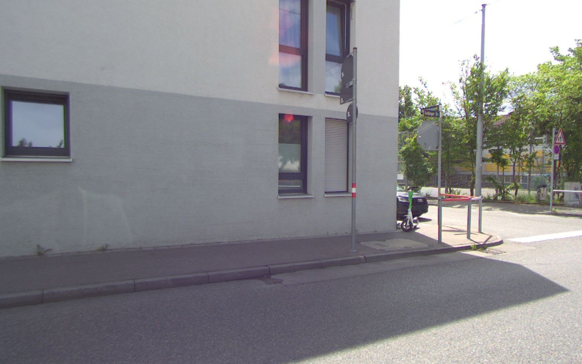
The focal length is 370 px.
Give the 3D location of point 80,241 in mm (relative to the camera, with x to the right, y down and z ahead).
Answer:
(-3546, 968, 6225)

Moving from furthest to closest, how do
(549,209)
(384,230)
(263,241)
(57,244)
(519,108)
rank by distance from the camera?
(519,108), (549,209), (384,230), (263,241), (57,244)

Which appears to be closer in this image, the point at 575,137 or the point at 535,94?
the point at 535,94

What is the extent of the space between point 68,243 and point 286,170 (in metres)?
4.48

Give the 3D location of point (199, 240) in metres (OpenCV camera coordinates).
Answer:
(-1.80, 1.11, 7.26)

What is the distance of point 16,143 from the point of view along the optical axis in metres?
5.98

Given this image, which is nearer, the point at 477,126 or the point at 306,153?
the point at 306,153

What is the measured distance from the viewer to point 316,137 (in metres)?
8.60

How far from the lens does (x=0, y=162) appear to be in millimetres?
5665

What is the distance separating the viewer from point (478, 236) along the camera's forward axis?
923 centimetres

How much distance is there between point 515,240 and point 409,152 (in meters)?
16.7

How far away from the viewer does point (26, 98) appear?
247 inches

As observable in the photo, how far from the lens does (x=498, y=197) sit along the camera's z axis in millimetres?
21297

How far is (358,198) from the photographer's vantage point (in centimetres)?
931

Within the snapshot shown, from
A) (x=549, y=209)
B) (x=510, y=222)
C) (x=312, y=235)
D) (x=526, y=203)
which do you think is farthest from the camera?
(x=526, y=203)

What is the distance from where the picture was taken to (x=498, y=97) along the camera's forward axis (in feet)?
66.3

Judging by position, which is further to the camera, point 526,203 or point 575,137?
point 575,137

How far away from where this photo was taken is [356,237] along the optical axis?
8310 millimetres

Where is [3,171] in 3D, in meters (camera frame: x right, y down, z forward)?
(-4.44, -0.15, 5.70)

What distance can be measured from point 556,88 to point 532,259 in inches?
670

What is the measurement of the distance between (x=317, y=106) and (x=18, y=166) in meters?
5.80

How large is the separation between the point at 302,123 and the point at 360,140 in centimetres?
166

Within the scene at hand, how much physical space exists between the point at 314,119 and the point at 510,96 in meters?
16.8
